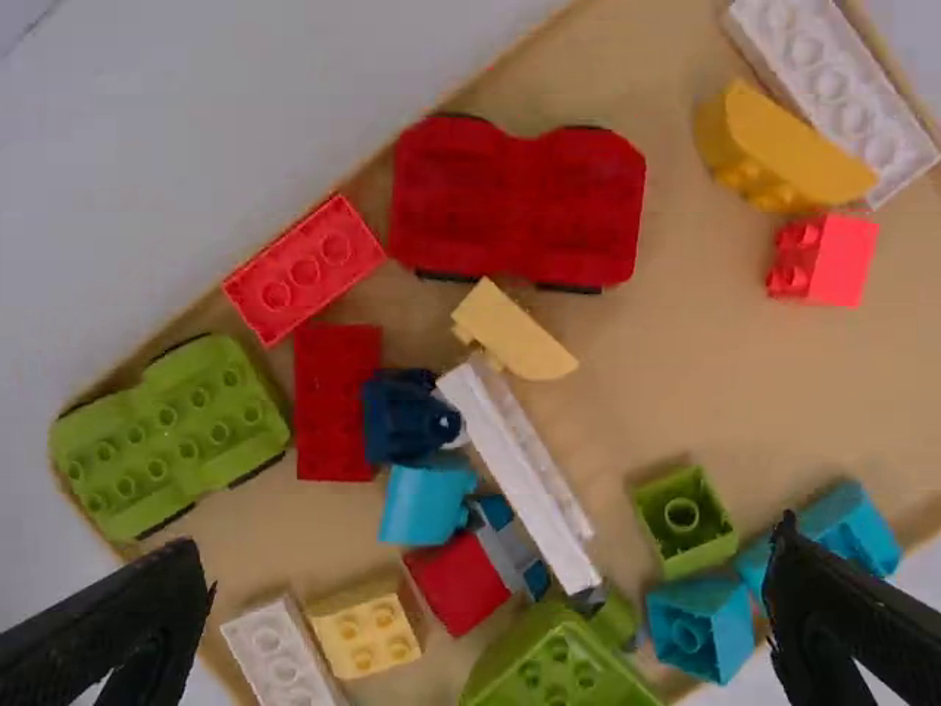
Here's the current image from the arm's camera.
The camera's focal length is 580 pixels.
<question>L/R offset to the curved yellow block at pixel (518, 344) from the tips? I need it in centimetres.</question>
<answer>right: 1.3</answer>
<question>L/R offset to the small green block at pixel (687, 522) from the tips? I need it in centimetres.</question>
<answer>right: 8.3</answer>
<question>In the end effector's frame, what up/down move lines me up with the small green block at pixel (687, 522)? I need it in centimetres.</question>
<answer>down: 9.1</answer>
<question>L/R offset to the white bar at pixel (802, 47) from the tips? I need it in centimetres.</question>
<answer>right: 12.1</answer>
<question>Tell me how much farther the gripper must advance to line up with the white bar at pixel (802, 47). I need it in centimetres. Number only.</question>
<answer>17.7</answer>
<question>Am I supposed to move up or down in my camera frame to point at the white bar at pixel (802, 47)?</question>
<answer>up</answer>
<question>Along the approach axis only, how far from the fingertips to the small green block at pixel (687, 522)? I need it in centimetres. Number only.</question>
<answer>11.1</answer>
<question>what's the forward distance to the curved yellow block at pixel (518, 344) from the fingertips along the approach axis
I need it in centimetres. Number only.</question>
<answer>12.8</answer>
